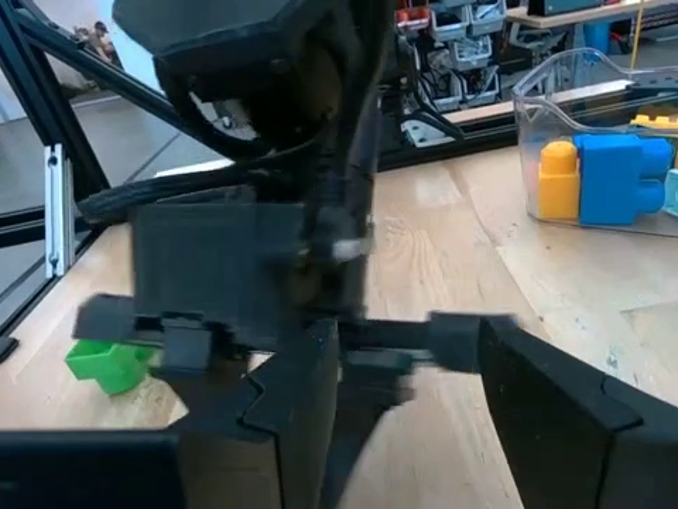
Quick one: depth of pixel (311,331)?
[a] 16.5 centimeters
[b] 5.6 centimeters
[c] 3.3 centimeters
[d] 9.6 centimeters
d
I'd like to know the distance between pixel (10,192) and pixel (65,279).
[a] 200.8 centimeters
[b] 350.3 centimeters
b
what is distance of pixel (10,192) to the camera
[a] 676.7 centimeters
[b] 160.3 centimeters
[c] 329.3 centimeters
c
Pixel (420,163) further away than pixel (610,47)?
[a] Yes
[b] No
b
